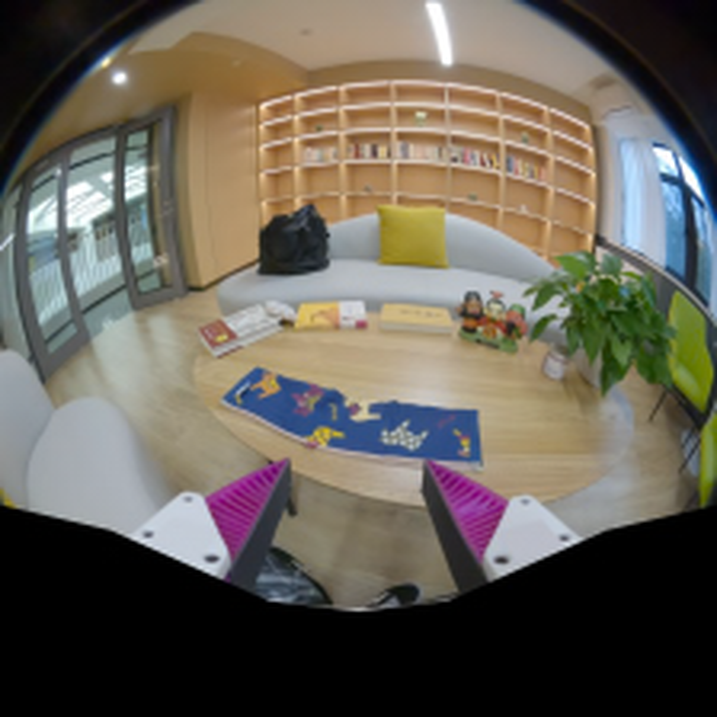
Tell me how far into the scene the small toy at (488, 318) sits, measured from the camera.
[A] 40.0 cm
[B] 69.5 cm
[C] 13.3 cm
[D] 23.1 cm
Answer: B
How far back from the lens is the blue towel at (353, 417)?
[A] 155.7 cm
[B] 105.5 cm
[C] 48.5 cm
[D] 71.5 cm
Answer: C
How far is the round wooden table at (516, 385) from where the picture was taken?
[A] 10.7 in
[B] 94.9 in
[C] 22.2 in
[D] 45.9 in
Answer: C
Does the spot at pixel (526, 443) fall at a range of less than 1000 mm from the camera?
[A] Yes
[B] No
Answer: A
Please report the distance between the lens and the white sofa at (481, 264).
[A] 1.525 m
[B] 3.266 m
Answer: A
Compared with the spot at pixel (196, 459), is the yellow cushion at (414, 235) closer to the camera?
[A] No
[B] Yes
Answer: A
